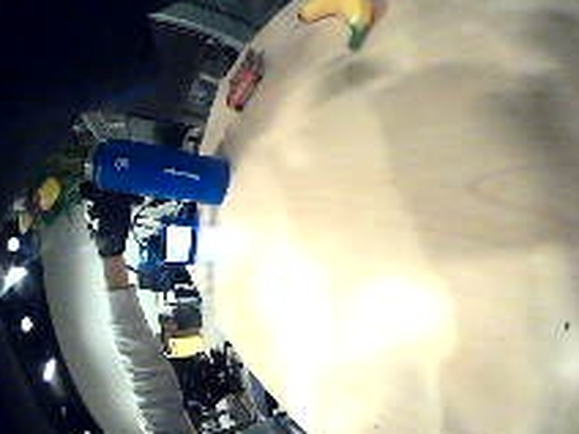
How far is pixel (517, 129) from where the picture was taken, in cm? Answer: 6.0 cm
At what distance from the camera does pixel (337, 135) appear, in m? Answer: 0.173 m
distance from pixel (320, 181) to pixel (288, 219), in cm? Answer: 5.4 cm
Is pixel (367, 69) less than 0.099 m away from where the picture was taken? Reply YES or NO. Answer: NO
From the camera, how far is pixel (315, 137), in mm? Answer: 198 mm
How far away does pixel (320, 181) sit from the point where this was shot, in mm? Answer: 180 mm
